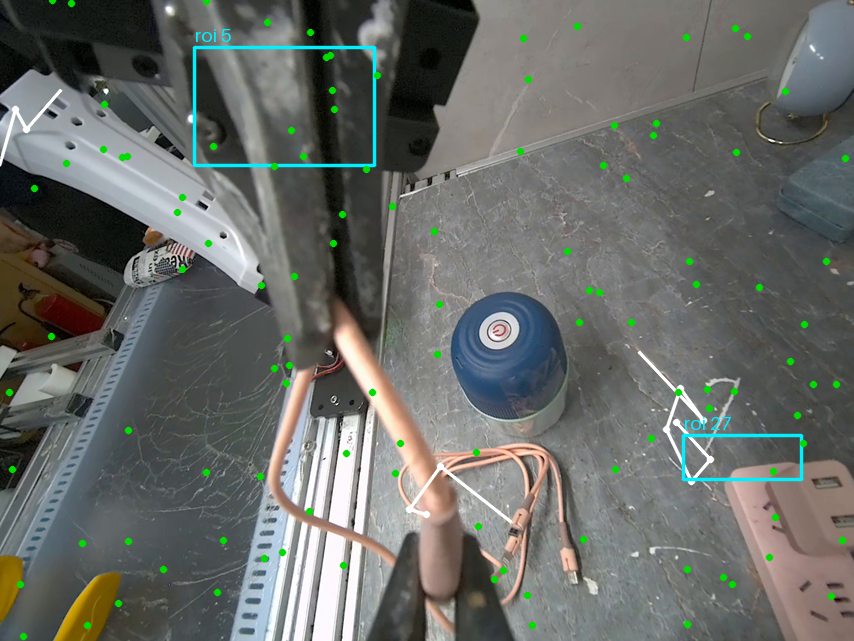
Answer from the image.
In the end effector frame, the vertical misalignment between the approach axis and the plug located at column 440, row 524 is three centimetres up.
